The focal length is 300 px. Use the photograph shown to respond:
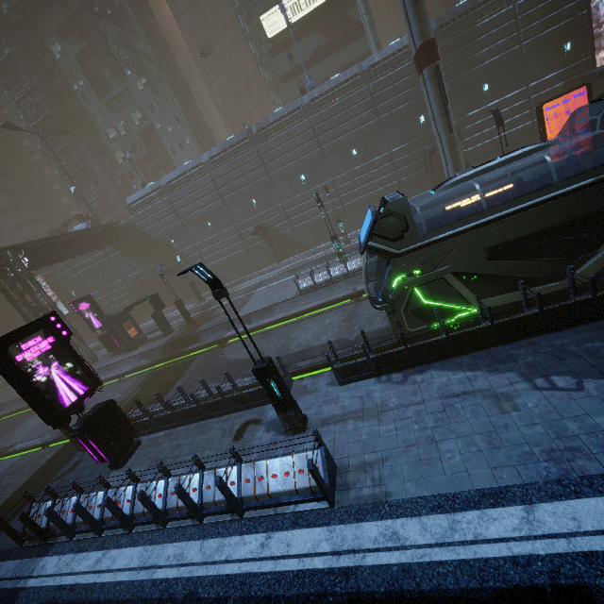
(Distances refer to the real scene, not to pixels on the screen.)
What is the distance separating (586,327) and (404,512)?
6.79 meters

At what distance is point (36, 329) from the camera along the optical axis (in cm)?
1027

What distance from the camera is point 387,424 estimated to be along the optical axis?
25.7 ft

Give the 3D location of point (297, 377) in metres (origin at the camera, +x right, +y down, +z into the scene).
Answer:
(-0.19, 3.35, 13.31)

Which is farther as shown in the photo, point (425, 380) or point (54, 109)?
point (54, 109)

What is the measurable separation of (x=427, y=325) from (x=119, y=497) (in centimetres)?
1074

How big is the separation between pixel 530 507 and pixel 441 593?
2031 mm

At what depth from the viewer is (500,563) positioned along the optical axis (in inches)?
181

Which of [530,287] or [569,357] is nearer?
[569,357]

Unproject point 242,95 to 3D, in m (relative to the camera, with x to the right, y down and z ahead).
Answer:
(-12.36, -42.53, 62.28)

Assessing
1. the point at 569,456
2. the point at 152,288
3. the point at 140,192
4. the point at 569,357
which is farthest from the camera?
the point at 152,288

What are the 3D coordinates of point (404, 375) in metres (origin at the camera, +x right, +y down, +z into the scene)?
(3.13, 2.23, 9.23)

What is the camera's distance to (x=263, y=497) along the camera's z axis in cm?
718

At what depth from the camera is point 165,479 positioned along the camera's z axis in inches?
330

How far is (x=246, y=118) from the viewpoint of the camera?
65.1 meters

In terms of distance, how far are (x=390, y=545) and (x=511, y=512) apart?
83.9 inches

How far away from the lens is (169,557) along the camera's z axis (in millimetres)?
7098

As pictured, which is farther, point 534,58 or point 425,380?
point 534,58

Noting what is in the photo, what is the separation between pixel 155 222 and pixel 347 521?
125ft

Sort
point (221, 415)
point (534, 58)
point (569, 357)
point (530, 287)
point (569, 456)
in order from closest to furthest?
1. point (569, 456)
2. point (569, 357)
3. point (530, 287)
4. point (221, 415)
5. point (534, 58)

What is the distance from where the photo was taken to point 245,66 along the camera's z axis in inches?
2421

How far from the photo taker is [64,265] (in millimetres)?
40719

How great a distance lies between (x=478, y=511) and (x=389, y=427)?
264 cm
